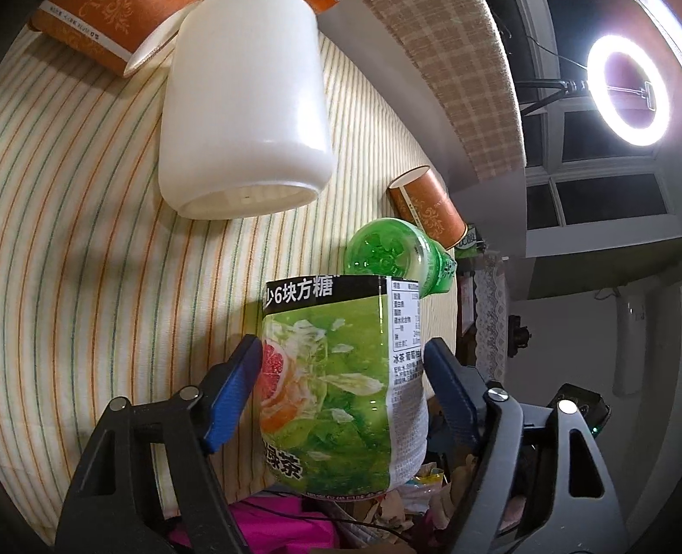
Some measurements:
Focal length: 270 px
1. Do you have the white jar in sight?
Yes.
